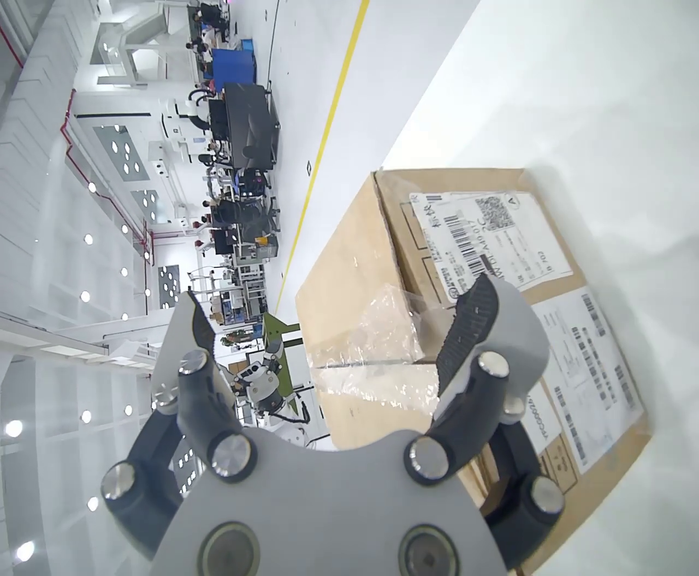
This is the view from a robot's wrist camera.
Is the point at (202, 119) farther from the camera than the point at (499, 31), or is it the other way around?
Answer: point at (202, 119)
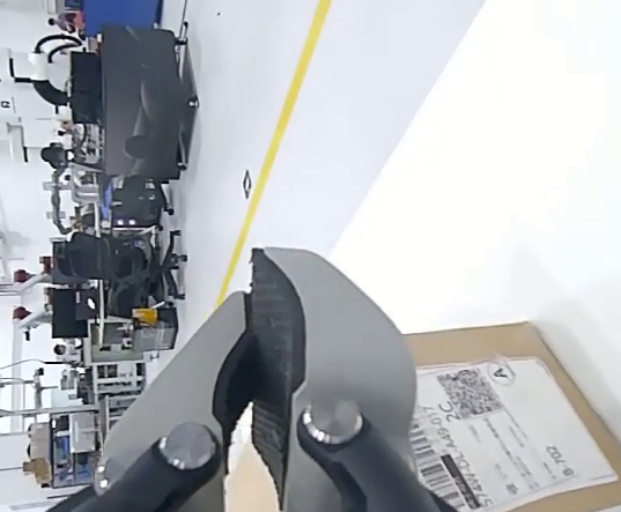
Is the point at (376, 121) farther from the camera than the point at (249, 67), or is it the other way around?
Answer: point at (249, 67)
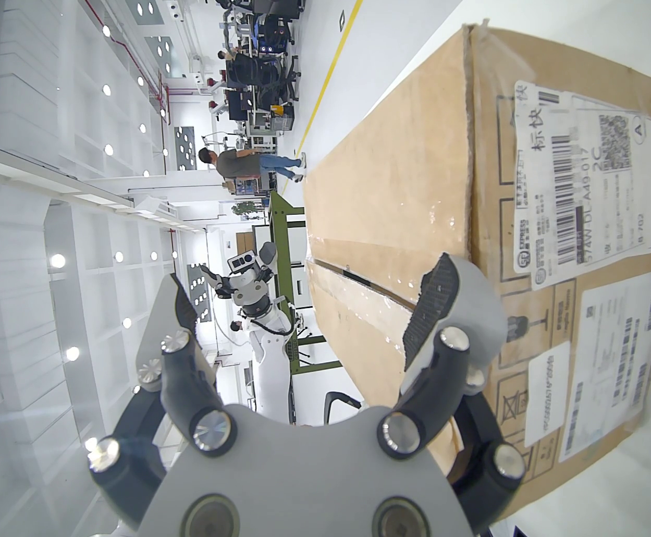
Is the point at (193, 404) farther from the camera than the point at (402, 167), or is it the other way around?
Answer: point at (402, 167)
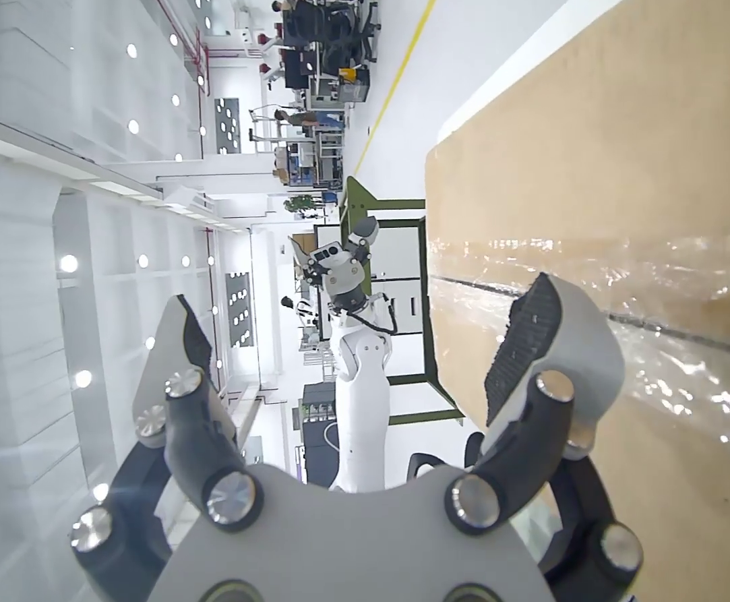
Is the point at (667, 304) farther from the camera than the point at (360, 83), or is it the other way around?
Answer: point at (360, 83)
